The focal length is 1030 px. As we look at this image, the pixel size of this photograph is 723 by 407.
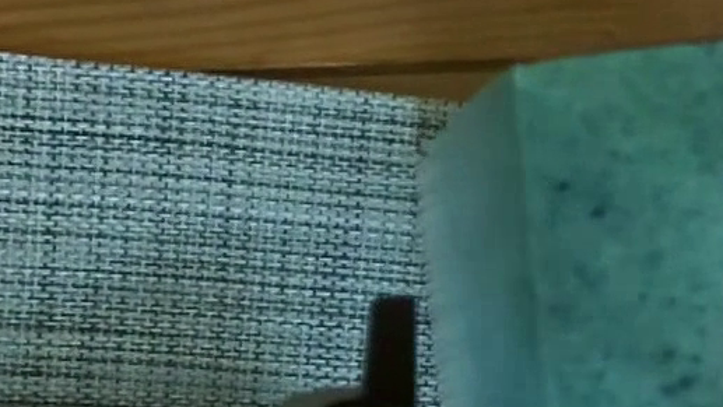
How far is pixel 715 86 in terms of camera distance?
0.358 feet

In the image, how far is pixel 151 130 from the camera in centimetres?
25.7

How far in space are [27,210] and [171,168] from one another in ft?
0.121

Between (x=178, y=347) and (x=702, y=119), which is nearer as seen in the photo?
(x=702, y=119)

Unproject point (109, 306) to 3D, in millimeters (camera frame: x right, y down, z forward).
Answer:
(-63, 26, 261)

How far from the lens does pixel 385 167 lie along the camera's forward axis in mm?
258

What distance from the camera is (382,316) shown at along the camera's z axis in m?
0.151

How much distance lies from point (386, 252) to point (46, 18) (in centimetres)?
10.1

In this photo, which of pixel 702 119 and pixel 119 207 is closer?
pixel 702 119

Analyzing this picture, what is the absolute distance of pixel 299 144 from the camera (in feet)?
0.844

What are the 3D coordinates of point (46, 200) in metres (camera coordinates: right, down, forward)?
(-0.077, -0.001, 0.259)

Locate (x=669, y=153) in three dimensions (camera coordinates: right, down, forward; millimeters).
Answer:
(33, -5, 109)

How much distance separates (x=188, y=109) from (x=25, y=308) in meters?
0.064

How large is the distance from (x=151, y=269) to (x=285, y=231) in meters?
0.035

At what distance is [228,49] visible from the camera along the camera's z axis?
0.837ft

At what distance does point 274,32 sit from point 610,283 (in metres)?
0.162

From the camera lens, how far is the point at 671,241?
0.356 feet

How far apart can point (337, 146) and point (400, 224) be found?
0.025m

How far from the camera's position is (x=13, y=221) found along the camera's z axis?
259mm

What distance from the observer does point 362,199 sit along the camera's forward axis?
0.259m
